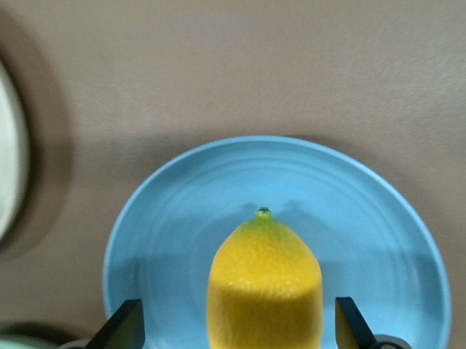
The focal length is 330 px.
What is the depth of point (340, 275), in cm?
19.4
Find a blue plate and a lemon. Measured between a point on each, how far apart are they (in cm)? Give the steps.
Blue plate: pixel (374, 249), depth: about 18.5 cm
Lemon: pixel (264, 291), depth: about 14.7 cm
Offset across the image: about 6.4 cm
Depth offset = 18.5 - 14.7 = 3.8 cm
Straight-line distance = sqrt(offset across the image^2 + depth offset^2) = sqrt(6.4^2 + 3.8^2) = 7.4 cm
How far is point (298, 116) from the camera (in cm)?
19.0
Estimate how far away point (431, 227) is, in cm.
18.9
